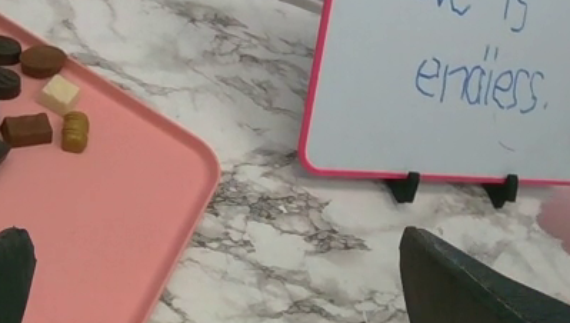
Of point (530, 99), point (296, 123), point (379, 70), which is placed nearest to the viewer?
point (379, 70)

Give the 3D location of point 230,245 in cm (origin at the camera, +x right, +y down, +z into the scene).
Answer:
(-4.5, 6.8, 50.0)

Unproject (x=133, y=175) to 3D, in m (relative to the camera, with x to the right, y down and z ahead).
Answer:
(-0.122, 0.011, 0.487)

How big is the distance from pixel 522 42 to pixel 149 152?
40.6 centimetres

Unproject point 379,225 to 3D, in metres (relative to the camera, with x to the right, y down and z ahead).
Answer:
(0.089, 0.061, 0.601)

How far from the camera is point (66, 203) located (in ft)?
1.455

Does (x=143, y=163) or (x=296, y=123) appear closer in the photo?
(x=143, y=163)

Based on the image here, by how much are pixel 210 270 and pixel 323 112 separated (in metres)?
0.175

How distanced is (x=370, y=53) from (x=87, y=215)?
285 mm

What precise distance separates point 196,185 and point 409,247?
0.383 metres

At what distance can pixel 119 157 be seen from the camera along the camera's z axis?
1.609 feet

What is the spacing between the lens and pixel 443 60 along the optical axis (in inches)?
24.03

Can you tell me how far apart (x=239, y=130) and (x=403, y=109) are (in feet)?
0.519

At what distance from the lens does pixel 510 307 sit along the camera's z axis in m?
0.096

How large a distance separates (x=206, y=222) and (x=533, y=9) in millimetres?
410

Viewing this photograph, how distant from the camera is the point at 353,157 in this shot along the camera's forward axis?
1.915 ft

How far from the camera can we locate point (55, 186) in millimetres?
447

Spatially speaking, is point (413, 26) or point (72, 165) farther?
point (413, 26)

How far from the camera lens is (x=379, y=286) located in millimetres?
556

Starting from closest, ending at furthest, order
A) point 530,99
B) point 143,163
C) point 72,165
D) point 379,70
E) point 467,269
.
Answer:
1. point 467,269
2. point 72,165
3. point 143,163
4. point 379,70
5. point 530,99

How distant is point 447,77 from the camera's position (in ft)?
2.031

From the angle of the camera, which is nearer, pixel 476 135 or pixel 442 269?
pixel 442 269

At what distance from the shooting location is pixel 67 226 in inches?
17.10
